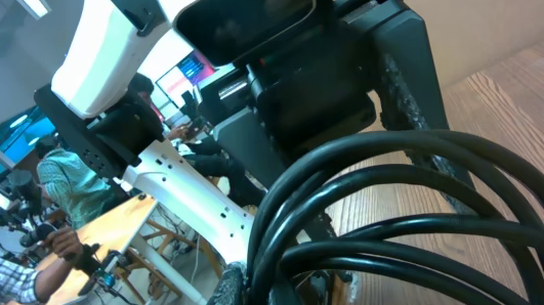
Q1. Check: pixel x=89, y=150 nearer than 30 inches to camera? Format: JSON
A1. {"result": true}

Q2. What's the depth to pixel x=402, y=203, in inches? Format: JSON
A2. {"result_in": 23.2}

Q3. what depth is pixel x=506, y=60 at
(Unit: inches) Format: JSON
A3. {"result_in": 29.9}

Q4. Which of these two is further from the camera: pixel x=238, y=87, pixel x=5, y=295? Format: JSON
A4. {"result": "pixel x=5, y=295"}

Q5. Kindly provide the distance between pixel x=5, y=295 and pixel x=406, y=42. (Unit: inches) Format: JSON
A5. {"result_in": 57.2}

